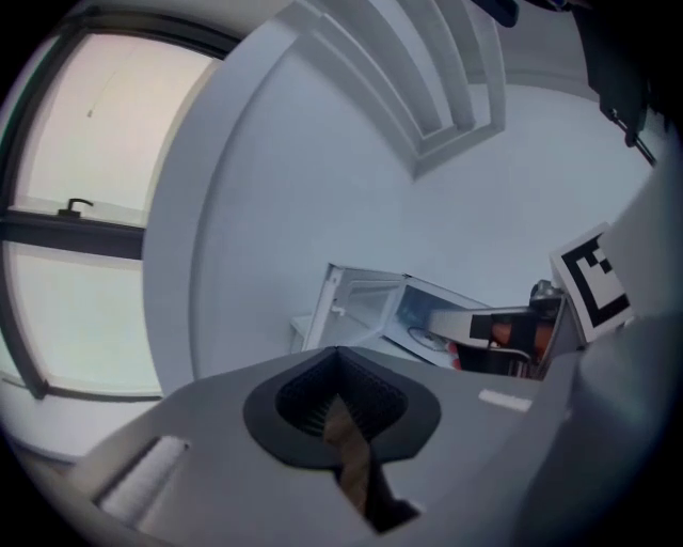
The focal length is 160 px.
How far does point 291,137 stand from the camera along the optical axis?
0.357 m

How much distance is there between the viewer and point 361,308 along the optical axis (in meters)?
0.370

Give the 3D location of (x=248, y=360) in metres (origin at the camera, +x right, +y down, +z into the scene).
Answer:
(-0.313, 0.303, 0.469)

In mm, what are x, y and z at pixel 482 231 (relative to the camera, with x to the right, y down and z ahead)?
(690, -198, 614)

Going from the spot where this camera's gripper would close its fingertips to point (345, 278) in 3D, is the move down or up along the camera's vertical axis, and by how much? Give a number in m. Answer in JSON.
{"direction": "up", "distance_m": 0.043}

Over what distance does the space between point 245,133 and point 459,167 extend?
1015 mm

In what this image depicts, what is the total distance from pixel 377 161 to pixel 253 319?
2.558 ft

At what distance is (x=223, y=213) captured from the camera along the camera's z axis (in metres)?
0.317

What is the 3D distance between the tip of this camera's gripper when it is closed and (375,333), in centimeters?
42.2

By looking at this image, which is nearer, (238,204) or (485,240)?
(238,204)

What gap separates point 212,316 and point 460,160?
1.313 meters

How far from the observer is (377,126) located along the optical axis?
54.7 centimetres

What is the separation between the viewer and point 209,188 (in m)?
0.272

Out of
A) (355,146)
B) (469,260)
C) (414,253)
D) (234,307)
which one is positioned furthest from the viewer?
(414,253)

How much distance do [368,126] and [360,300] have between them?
68.2cm

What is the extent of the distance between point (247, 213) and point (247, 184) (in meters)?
0.071

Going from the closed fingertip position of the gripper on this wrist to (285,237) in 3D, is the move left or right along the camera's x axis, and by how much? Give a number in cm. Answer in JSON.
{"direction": "left", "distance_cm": 16.6}

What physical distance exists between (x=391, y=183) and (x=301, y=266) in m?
0.610

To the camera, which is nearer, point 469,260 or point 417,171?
point 469,260

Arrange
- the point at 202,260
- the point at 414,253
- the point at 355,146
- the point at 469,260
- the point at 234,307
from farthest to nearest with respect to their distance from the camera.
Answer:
the point at 414,253 > the point at 469,260 > the point at 355,146 > the point at 234,307 > the point at 202,260

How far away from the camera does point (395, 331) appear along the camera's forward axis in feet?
1.790

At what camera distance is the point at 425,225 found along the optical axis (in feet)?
2.678

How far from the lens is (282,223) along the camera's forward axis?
0.431 metres

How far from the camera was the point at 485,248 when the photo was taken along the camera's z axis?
60.6cm

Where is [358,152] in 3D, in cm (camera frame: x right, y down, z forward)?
(7.0, -45.8, 53.0)

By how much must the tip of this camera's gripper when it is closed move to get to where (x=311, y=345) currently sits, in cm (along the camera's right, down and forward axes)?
(-6.0, 8.1, 16.7)
